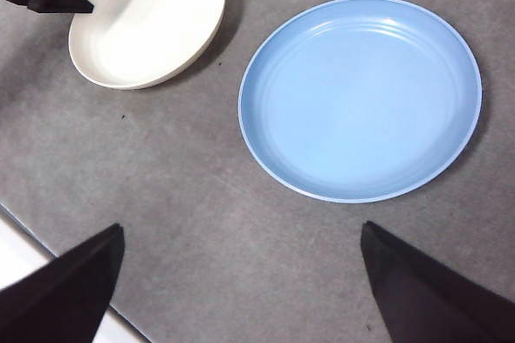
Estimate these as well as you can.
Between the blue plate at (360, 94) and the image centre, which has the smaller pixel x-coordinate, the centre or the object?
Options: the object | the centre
the centre
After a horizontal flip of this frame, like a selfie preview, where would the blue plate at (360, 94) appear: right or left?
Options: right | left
left
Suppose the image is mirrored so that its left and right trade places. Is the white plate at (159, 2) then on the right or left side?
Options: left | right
right
